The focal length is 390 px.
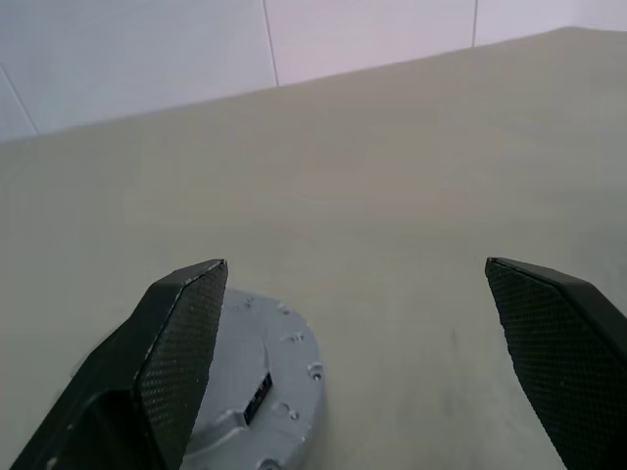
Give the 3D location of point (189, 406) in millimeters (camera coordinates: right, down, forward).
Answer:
(-24, 32, 73)

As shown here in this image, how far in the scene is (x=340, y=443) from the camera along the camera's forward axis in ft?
0.446

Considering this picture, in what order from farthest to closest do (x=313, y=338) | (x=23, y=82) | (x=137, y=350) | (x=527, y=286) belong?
(x=23, y=82), (x=313, y=338), (x=527, y=286), (x=137, y=350)

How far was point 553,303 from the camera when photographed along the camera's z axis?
0.073 meters

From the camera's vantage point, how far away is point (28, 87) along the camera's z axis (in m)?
0.547

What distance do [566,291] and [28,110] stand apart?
0.710m

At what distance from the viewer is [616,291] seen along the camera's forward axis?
0.553ft

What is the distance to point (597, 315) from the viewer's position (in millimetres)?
65

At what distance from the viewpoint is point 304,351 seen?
0.462 feet

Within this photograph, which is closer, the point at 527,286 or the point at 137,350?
the point at 137,350

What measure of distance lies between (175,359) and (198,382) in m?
0.014

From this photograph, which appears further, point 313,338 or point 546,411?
point 313,338

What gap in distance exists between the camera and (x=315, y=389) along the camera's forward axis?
12.8 cm

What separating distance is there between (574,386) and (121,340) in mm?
78

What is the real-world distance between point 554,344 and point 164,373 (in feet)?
0.234

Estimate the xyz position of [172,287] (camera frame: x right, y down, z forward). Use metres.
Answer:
(-0.027, 0.009, 0.073)

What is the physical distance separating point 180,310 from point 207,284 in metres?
0.016

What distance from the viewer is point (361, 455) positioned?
0.424ft

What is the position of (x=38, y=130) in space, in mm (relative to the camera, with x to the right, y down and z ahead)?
(-422, -166, 577)

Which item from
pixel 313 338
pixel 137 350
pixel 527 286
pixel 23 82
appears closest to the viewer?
pixel 137 350

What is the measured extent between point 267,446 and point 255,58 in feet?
1.966

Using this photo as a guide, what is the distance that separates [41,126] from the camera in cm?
57.6
